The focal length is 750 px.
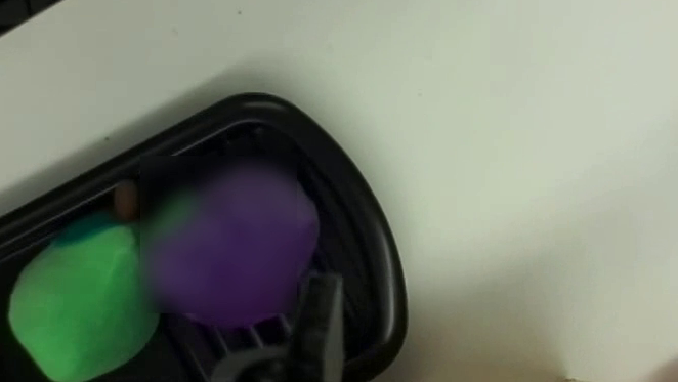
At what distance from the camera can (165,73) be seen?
1.295 feet

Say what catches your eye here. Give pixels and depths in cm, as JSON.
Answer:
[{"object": "black tray", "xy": [381, 265], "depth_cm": 35.4}]

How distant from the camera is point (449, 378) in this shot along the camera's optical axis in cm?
38.6

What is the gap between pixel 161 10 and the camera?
1.290ft

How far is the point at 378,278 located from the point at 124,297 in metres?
0.118

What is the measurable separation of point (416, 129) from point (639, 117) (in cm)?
11.2

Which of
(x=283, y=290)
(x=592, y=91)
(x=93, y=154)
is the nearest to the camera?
(x=283, y=290)

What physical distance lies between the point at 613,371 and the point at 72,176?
29.9 centimetres

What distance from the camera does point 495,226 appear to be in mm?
380

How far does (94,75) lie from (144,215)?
88 millimetres

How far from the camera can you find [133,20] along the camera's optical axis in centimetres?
39.5

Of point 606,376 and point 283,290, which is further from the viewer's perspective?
point 606,376

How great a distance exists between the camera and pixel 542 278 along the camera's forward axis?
1.241 feet

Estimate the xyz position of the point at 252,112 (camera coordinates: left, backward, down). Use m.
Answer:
(0.040, -0.359, -0.037)

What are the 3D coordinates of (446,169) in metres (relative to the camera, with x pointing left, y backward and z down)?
(-0.055, -0.381, -0.011)

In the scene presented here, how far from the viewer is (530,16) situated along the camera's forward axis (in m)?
0.371

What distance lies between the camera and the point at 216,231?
32.7 centimetres

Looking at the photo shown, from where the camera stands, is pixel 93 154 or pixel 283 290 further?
pixel 93 154
